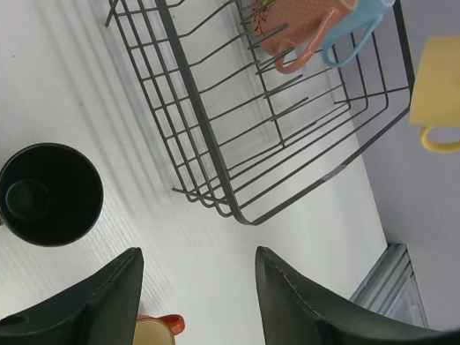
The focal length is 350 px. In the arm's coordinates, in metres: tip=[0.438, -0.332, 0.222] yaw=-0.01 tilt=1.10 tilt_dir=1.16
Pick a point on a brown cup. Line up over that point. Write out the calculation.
Brown cup: pixel (48, 195)
Going straight down, the gripper lands at: (66, 249)
Gap right in the image ≈ -0.018 m
Gap up in the image ≈ 0.047 m
Image right, in the arm's axes = (cos(yaw), sin(yaw)) = (cos(-0.01), sin(-0.01)) = (1.000, -0.010)
Image up, in the arm's axes = (-sin(yaw), cos(yaw)) = (0.010, 1.000)
Move = gap right × image right + gap up × image up = -0.018 × (1.000, -0.010) + 0.047 × (0.010, 1.000) = (-0.018, 0.047) m
Goal = tip + move = (0.438, -0.332) + (-0.018, 0.047) = (0.420, -0.285) m
Distance to move = √((-0.018)² + 0.047²) = 0.050 m
Lined up before the move (within 0.02 m)? 0.050 ≥ 0.02, so no
